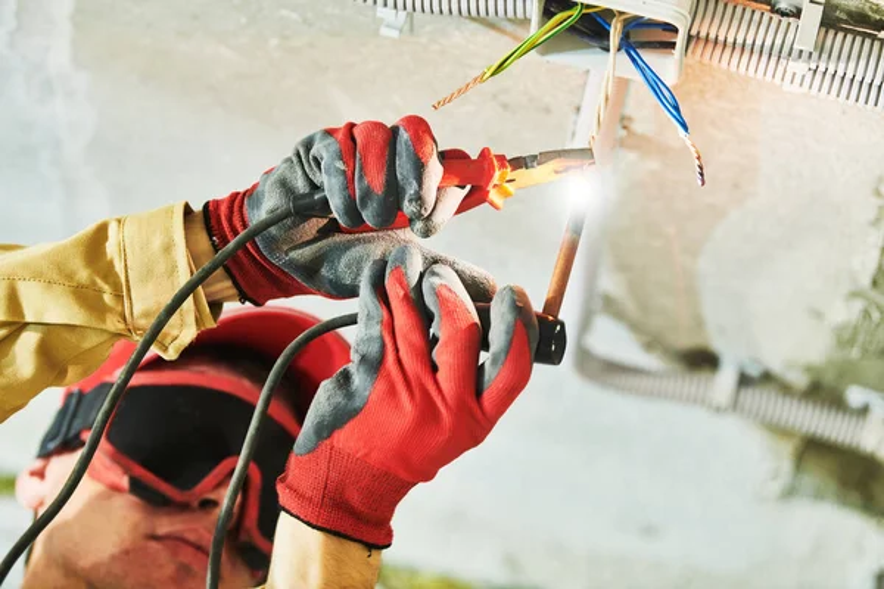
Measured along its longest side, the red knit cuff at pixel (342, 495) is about 7.4 cm.
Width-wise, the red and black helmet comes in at 18.6 cm.
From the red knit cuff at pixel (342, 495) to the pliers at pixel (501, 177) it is 22.7 cm.
